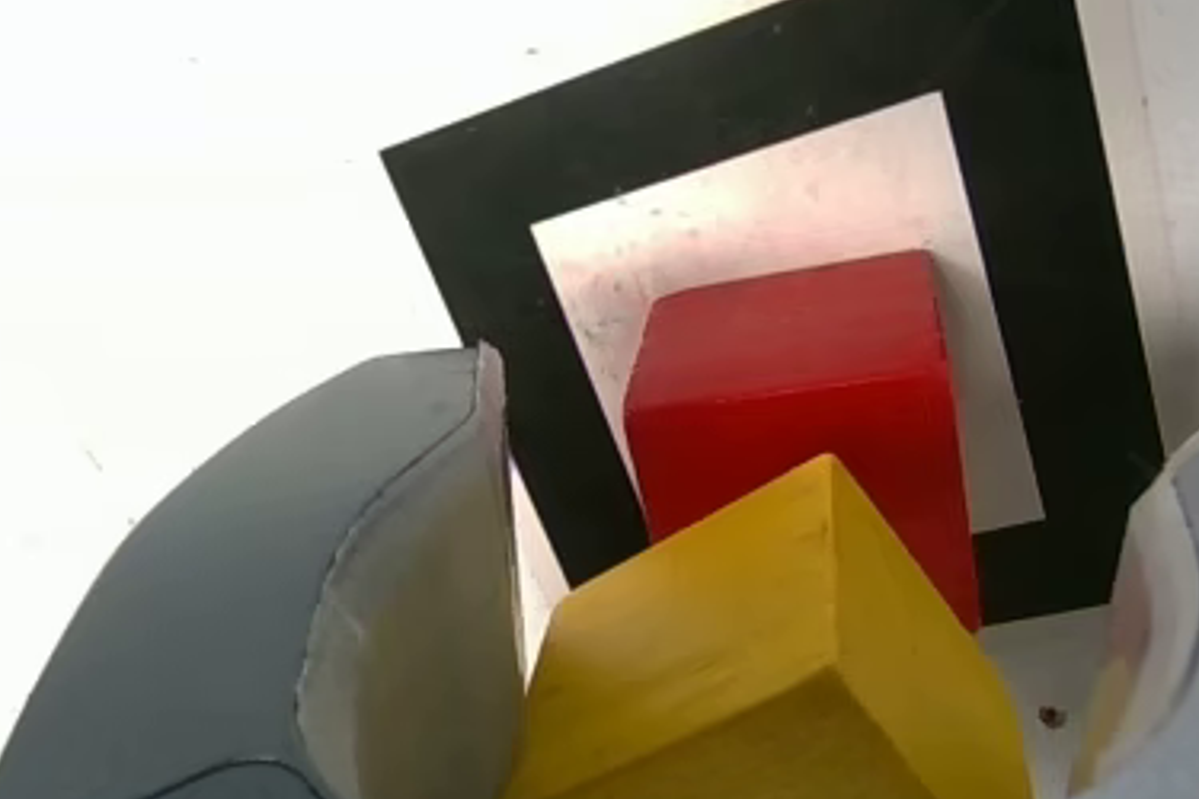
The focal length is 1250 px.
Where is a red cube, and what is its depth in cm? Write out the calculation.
Position in the image: (778, 372)
Edge pixels: (640, 482), (956, 438)
Apparent size = √((956 - 640)² + (482 - 438)²) = 319 px
Real size ≈ 3.9 cm
Distance from the camera = focal length × real size / apparent size = 1250 × 3.9 / 319 = 15.3 cm
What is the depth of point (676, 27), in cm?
17.2
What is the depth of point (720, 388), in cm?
15.7
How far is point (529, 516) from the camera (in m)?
0.22
